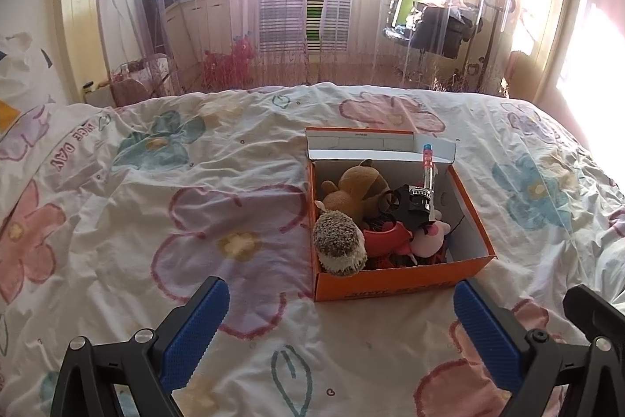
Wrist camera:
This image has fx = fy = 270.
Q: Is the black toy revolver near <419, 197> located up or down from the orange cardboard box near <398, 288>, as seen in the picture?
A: up
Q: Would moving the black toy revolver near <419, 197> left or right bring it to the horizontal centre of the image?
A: left
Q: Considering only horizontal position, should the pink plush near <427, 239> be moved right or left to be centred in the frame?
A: left
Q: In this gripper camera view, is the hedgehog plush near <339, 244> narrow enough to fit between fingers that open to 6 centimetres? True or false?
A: true
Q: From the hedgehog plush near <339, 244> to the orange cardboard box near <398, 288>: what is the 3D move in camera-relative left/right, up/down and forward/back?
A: 7.4 centimetres right, 6.9 centimetres down and 6.9 centimetres forward
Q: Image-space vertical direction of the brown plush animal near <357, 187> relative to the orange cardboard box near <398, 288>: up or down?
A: up
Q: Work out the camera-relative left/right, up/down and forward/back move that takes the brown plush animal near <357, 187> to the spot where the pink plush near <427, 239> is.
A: 8.6 centimetres right, 6.5 centimetres down and 2.0 centimetres back
